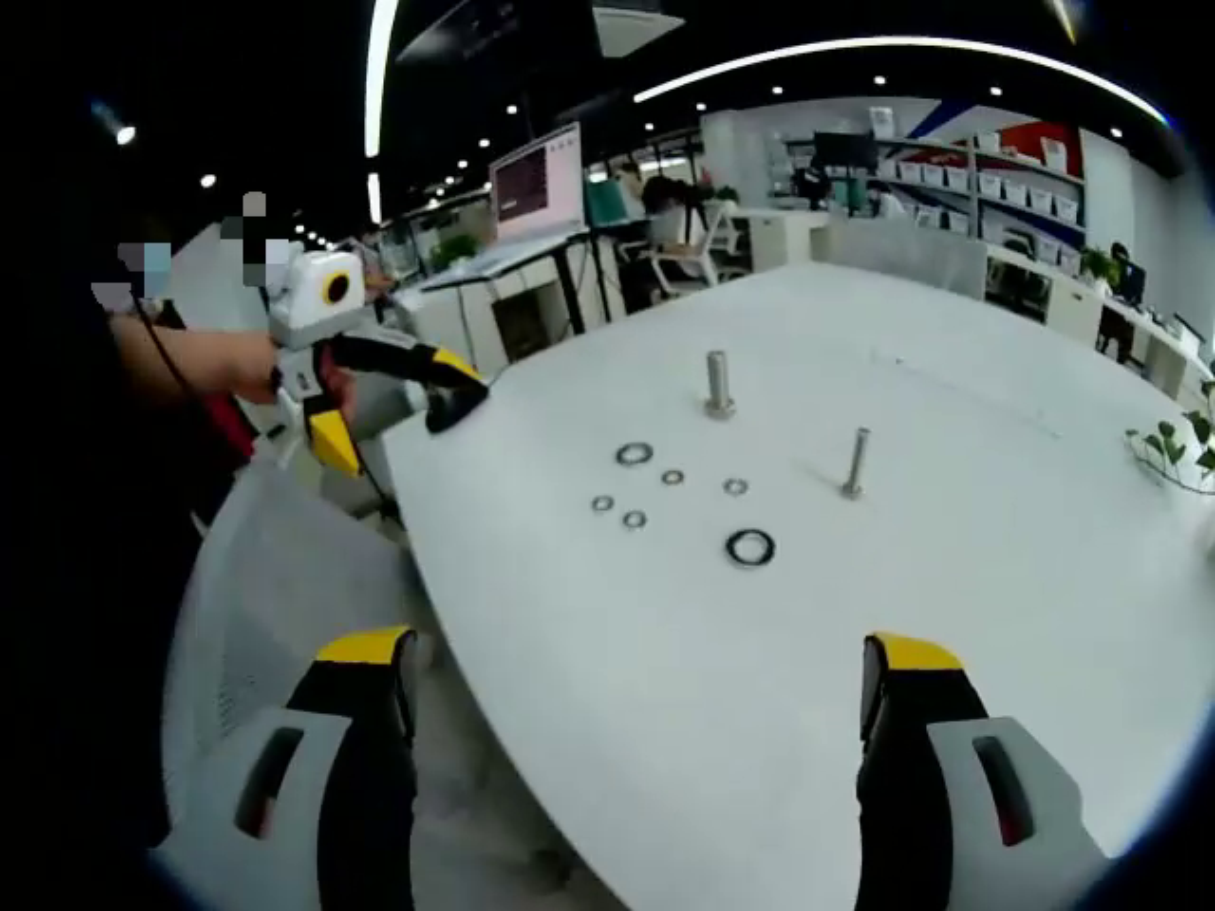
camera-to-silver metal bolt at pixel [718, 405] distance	37.7 cm
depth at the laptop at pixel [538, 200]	70.9 cm
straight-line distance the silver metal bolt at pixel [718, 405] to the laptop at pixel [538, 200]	66.2 cm
